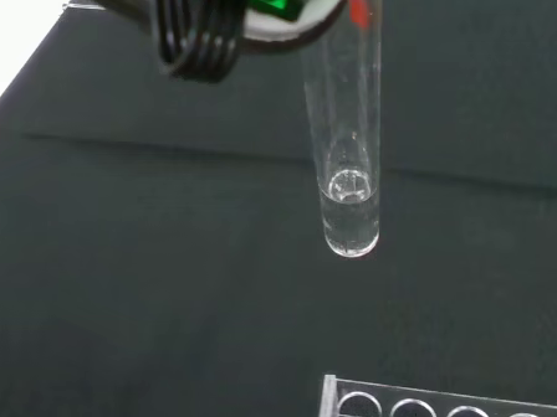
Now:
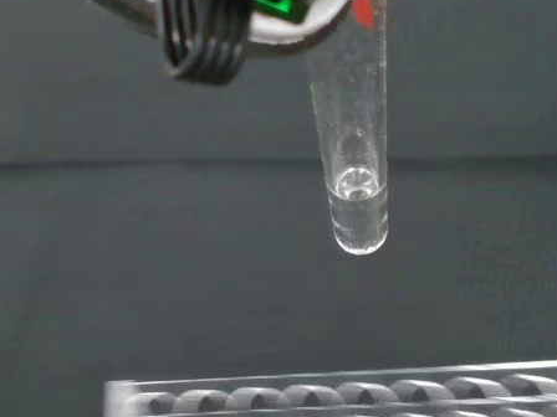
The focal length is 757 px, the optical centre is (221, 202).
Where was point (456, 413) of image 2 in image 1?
out of view
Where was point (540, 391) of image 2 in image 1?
out of view
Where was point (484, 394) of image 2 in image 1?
out of view
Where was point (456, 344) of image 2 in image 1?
out of view
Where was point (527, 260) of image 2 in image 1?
out of view
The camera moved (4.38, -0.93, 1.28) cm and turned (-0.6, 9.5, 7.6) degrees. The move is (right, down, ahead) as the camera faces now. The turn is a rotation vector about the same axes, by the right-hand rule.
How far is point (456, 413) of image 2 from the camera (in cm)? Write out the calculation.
Match in image 1: out of view, so can't triangulate
Estimated depth ≈ 39.3 cm
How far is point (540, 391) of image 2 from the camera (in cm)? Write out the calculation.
Match in image 1: out of view, so can't triangulate
Estimated depth ≈ 39.7 cm
